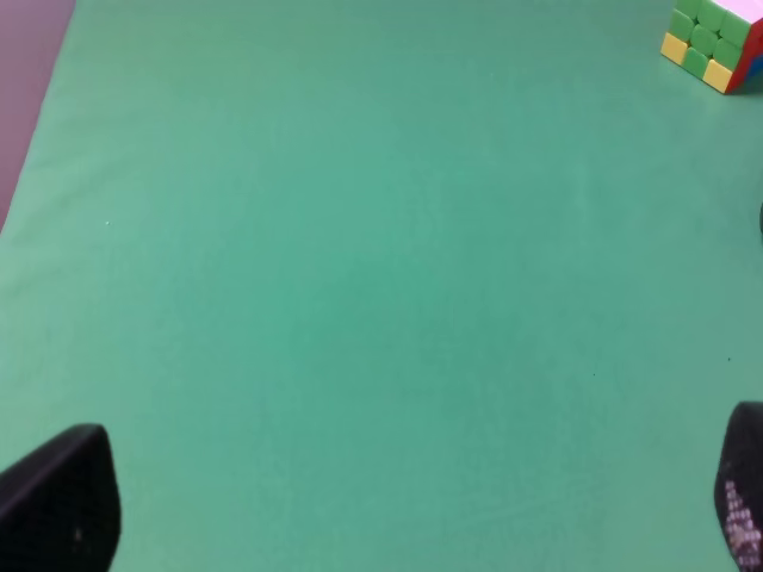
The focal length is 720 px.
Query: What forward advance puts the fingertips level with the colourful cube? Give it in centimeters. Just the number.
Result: 37.4
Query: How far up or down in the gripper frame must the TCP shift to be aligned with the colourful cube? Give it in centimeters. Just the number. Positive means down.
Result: -4.2
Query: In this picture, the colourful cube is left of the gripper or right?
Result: right
